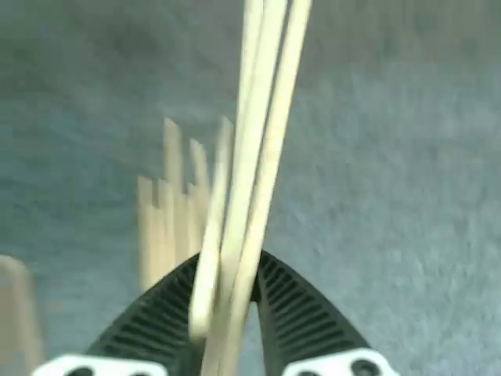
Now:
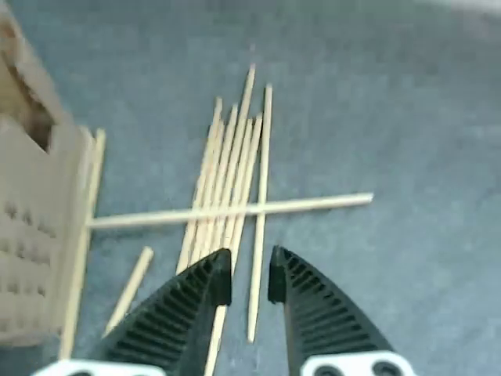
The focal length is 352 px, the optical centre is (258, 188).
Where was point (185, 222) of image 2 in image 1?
hidden
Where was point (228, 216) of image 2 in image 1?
hidden
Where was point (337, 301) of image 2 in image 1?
on the gripper
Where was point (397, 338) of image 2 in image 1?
out of view
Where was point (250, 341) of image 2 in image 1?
out of view
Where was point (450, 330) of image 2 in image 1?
out of view
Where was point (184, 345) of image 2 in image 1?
on the gripper
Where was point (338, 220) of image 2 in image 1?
hidden
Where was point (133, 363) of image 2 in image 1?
on the gripper
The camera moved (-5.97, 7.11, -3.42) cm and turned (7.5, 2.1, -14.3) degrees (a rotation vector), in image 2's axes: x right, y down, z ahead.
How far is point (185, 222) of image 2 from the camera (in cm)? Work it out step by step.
Same point in image 1: hidden, so can't triangulate
Depth ≈ 23.4 cm
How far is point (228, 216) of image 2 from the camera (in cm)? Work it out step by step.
Same point in image 1: hidden, so can't triangulate
Depth ≈ 23.2 cm
